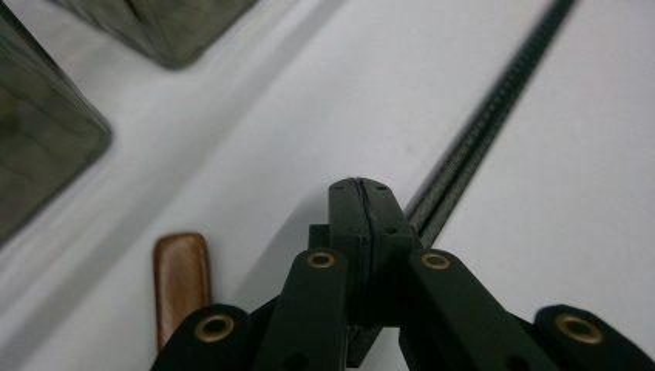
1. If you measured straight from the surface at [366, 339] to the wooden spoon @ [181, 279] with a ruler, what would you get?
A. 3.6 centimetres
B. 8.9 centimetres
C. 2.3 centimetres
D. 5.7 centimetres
D. 5.7 centimetres
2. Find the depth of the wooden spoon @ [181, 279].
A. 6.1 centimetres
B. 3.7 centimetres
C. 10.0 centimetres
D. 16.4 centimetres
C. 10.0 centimetres
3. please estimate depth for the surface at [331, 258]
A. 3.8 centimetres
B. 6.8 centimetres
B. 6.8 centimetres
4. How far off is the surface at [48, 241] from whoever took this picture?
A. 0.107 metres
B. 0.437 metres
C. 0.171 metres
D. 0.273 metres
A. 0.107 metres
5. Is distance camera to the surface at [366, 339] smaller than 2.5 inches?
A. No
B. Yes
A. No
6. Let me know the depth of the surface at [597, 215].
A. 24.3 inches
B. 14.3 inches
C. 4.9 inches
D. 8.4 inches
C. 4.9 inches
